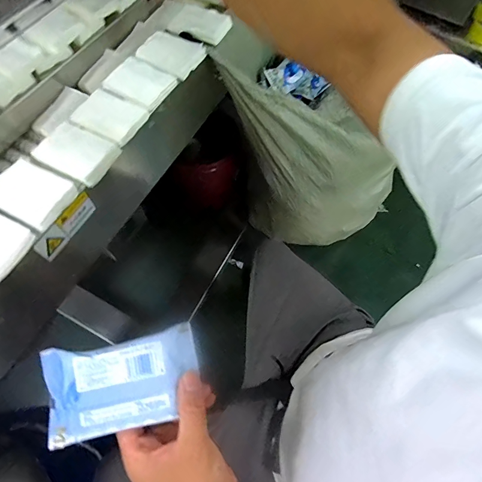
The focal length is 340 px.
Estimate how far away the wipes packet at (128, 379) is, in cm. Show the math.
Edges: (49, 398), (198, 369)
True size: about 14.2 cm
Size in pixels = sqrt((198 - 49)^2 + (398 - 369)^2) = 152 px
Distance = focal length * true size / size in pixels = 340 * 14.2 / 152 = 31.8 cm
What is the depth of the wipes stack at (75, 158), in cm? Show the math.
Edges: (45, 137), (108, 169)
True size: about 10.4 cm
Size in pixels = sqrt((108 - 45)^2 + (169 - 137)^2) = 71 px
Distance = focal length * true size / size in pixels = 340 * 10.4 / 71 = 49.8 cm
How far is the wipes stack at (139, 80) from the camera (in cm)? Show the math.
Edges: (113, 70), (166, 96)
True size: about 9.7 cm
Size in pixels = sqrt((166 - 113)^2 + (96 - 70)^2) = 59 px
Distance = focal length * true size / size in pixels = 340 * 9.7 / 59 = 55.9 cm
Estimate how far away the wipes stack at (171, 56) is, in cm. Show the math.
Edges: (147, 39), (198, 66)
True size: about 9.9 cm
Size in pixels = sqrt((198 - 147)^2 + (66 - 39)^2) = 58 px
Distance = focal length * true size / size in pixels = 340 * 9.9 / 58 = 58.0 cm
